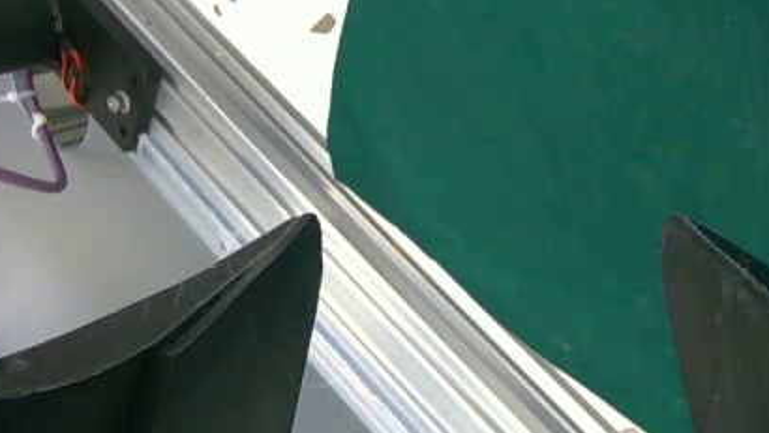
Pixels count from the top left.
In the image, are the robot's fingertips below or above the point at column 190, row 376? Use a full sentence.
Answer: The robot's fingertips appear above the point at column 190, row 376 in the image.
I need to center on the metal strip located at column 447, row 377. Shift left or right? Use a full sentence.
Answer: Aligning the TCP with the metal strip located at column 447, row 377 requires a shift to the left.
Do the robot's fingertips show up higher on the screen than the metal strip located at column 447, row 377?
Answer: Yes.
